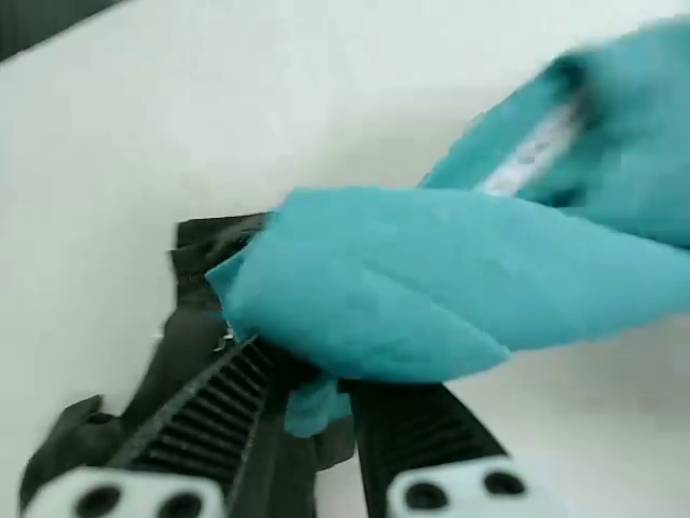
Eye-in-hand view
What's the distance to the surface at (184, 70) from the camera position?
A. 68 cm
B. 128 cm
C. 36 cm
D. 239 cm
C
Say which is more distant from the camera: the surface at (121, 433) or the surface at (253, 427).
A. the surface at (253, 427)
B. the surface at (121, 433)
B
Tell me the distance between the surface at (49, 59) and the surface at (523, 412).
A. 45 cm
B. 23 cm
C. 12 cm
A
